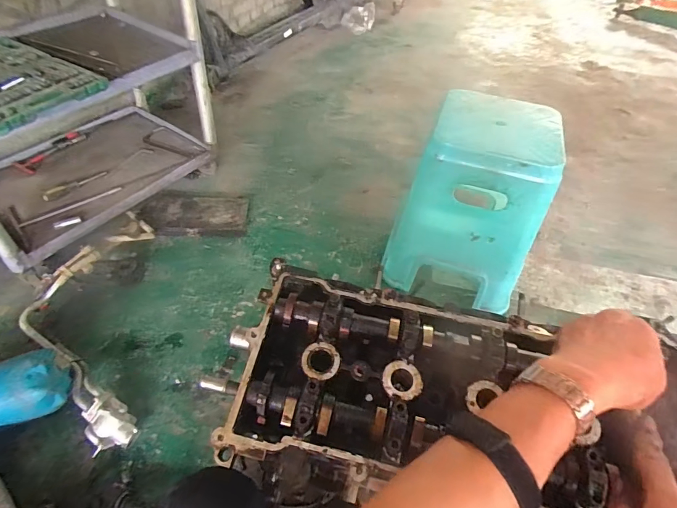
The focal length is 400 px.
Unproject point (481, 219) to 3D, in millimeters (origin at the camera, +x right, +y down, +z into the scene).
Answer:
(324, -80, 921)

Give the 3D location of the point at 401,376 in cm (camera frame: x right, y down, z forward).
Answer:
(6.6, 12.9, 42.7)

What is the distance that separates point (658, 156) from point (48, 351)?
2.08 meters

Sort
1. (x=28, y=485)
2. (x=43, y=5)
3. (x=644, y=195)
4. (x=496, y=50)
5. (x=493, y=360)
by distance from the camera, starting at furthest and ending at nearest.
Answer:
(x=496, y=50), (x=644, y=195), (x=43, y=5), (x=28, y=485), (x=493, y=360)

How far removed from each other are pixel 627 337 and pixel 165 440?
2.903 feet

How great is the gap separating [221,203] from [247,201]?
0.08m

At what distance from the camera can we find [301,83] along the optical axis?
1855mm

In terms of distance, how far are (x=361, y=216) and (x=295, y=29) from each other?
1.21 meters

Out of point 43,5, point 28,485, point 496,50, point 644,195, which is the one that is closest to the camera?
point 28,485

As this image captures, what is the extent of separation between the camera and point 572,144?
172.3 cm

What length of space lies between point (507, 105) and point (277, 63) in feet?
4.20

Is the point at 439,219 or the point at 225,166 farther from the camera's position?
the point at 225,166

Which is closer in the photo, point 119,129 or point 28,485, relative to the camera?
point 28,485

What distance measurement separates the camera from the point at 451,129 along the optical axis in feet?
2.95

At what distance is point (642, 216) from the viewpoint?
4.260 feet

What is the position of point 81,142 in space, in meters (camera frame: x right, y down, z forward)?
(-0.802, -0.349, 1.223)

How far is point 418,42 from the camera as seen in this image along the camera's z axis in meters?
2.32

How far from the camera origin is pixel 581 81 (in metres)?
2.02

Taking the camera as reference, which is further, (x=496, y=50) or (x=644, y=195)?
(x=496, y=50)

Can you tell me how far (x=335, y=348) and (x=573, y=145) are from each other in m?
1.72

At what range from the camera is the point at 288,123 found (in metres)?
1.62

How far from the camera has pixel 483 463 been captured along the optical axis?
260mm

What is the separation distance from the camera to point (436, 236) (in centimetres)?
100.3
